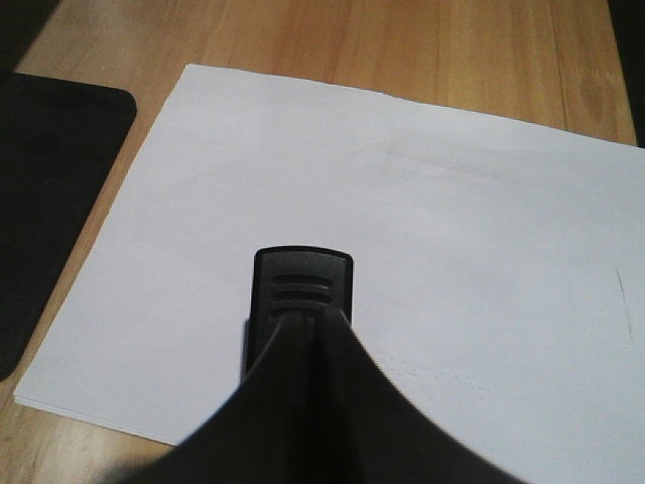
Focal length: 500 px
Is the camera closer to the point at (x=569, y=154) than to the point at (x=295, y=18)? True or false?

True.

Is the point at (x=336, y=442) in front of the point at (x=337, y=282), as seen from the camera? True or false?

True.

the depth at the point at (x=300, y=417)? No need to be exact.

3 in.

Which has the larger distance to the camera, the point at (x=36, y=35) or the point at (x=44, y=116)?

The point at (x=36, y=35).

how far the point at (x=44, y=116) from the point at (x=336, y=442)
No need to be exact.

12 in.

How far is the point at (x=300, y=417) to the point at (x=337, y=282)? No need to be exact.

3 in.

